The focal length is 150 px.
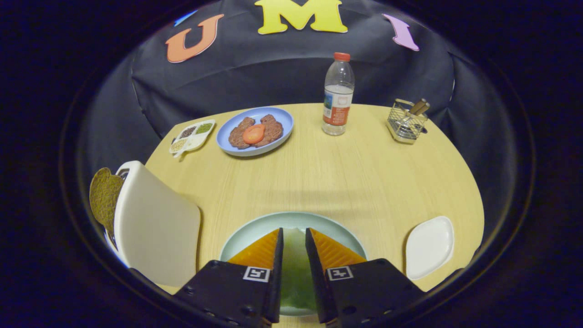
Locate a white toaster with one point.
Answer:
(155, 223)

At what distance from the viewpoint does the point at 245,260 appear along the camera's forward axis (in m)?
0.079

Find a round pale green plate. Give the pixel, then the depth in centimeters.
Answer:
(241, 237), 18.1 centimeters

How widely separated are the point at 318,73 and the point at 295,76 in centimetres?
9.7

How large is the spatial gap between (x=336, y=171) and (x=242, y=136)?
0.242m

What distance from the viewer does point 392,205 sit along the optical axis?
0.713ft

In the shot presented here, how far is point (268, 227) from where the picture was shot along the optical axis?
7.82 inches

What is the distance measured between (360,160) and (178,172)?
18.34 inches

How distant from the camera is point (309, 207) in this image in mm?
236

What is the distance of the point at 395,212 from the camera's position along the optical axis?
0.207 m

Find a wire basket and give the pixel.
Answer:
[406, 122]

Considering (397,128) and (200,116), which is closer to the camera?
(397,128)

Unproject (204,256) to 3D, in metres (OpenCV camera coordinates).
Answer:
(-0.158, 0.177, 0.165)

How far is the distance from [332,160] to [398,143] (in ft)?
0.718

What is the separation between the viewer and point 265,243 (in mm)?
114

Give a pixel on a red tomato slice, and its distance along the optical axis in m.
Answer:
(253,134), 0.343 m

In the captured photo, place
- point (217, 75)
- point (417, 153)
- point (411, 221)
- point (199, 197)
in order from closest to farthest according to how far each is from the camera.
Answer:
point (411, 221) < point (199, 197) < point (417, 153) < point (217, 75)

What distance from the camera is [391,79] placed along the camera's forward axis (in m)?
0.455

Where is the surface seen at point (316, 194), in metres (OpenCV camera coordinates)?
(0.036, 0.056, 0.253)

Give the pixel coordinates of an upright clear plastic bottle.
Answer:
[338, 95]

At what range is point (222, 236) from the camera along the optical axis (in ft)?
0.649

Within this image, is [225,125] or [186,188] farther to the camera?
[225,125]

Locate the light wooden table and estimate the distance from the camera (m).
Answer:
(346,182), 0.266 m
